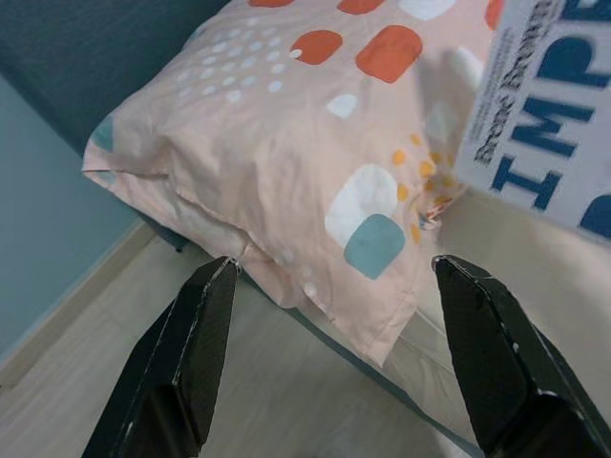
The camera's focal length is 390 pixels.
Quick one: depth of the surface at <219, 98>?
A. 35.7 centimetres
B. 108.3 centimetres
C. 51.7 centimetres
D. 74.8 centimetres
A. 35.7 centimetres
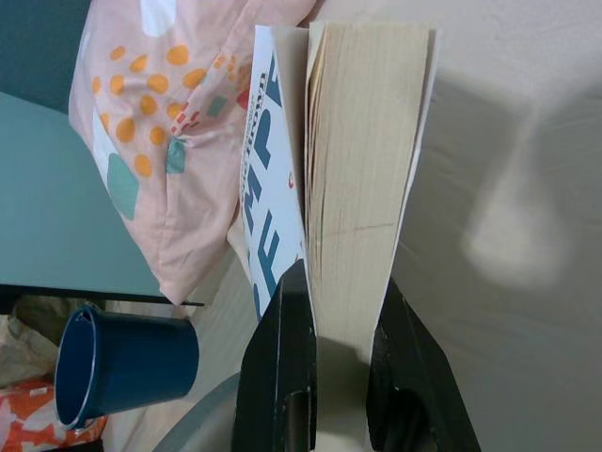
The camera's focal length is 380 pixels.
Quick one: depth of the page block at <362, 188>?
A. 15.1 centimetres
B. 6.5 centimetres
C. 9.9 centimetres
B. 6.5 centimetres
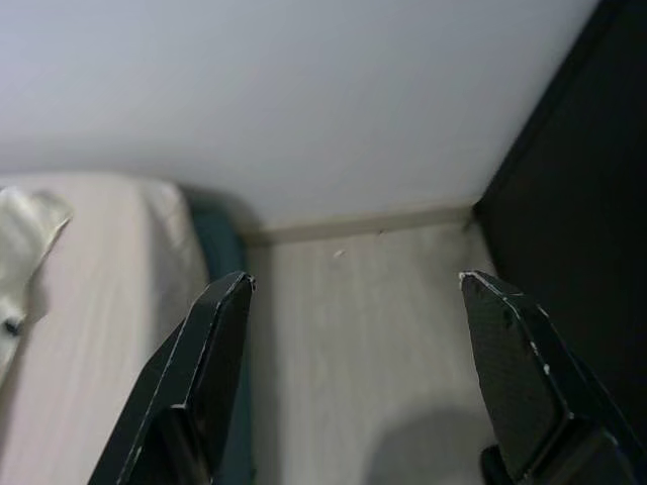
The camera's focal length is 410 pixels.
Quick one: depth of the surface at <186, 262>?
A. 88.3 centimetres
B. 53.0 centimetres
B. 53.0 centimetres
